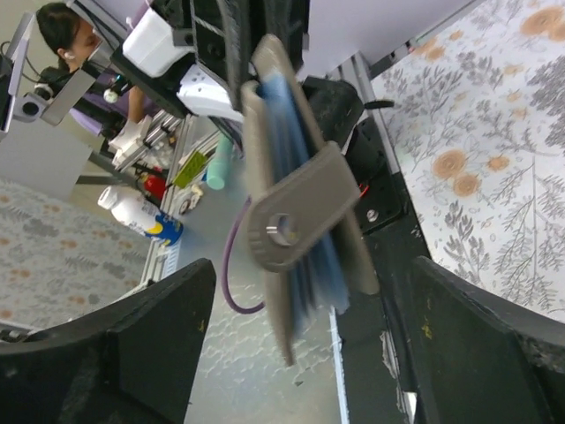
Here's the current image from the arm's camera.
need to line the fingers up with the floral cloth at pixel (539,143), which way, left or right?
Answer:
Right.
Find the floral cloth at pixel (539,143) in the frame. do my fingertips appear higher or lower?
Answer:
Lower.
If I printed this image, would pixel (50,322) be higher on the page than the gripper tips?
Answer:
No.
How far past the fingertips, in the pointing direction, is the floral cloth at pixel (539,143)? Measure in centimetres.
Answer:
~22.1 centimeters.
